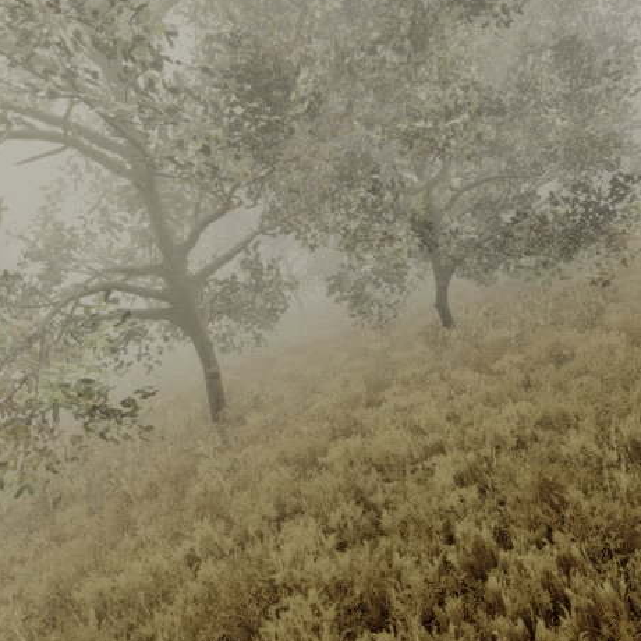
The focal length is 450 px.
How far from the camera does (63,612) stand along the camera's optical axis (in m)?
4.94

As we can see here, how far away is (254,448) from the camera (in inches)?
304

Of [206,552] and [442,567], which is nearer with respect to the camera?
[442,567]

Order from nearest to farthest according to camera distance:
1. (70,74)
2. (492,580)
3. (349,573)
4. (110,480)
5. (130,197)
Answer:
(492,580) → (349,573) → (70,74) → (110,480) → (130,197)

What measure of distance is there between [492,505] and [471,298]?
12966mm

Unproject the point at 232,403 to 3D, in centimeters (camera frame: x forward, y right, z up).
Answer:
(970, -183, -174)

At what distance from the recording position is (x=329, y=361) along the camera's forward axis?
1257 centimetres

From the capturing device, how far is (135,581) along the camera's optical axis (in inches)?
172

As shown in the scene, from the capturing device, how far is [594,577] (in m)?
3.12

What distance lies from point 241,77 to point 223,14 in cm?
421

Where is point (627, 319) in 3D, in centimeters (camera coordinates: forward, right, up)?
(716, 519, 2)

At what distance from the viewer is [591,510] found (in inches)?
142

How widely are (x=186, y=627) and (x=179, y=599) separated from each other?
259 millimetres

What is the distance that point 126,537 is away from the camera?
20.5 feet

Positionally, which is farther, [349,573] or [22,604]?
[22,604]

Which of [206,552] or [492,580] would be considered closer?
[492,580]

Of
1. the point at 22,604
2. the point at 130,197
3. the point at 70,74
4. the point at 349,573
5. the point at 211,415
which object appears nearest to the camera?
the point at 349,573

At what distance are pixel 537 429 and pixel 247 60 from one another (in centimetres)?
702

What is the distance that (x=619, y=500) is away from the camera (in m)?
3.61

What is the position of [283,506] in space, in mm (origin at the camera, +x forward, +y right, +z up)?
(5743, -436, -2322)

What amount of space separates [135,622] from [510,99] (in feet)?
39.4

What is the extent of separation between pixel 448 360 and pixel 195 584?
276 inches

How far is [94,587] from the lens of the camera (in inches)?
190
